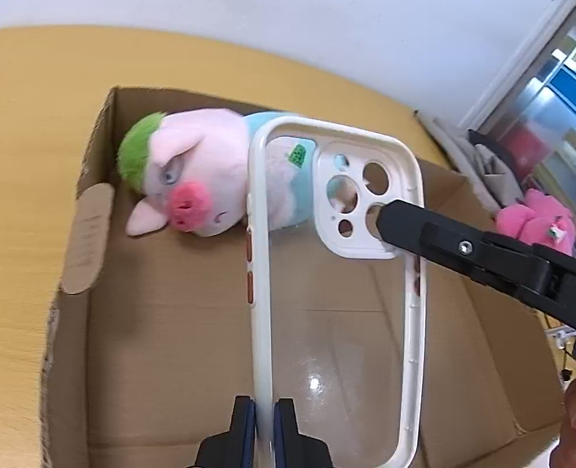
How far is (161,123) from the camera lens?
0.204m

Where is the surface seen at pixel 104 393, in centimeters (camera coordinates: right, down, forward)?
(-10.2, 8.5, 16.4)

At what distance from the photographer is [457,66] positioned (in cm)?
81.2

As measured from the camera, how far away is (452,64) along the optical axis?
806 mm

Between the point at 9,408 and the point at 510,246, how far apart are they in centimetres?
24.8

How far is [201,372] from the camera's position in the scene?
19.7 cm

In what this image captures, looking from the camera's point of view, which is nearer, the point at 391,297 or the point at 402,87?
the point at 391,297

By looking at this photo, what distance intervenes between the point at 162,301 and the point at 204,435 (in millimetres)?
91

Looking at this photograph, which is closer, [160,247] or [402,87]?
[160,247]

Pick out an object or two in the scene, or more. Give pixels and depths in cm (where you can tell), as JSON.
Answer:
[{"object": "white-rimmed clear phone case", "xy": [337, 283]}, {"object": "pink plush toy", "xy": [537, 222], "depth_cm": 55.0}, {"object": "open cardboard box", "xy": [88, 236], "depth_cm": 15.1}, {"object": "pink plush pig", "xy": [193, 173], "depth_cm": 21.1}]

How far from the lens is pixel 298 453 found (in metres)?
0.079

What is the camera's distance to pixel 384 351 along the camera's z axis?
27.5cm

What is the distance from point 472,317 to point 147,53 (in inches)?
23.71

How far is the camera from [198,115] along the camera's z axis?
221 millimetres

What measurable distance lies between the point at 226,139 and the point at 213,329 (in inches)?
4.83

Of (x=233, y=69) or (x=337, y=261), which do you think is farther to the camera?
(x=233, y=69)

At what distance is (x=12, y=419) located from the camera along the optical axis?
13.1cm

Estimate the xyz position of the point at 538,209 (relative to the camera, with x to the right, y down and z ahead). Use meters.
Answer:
(0.521, -0.082, 0.615)
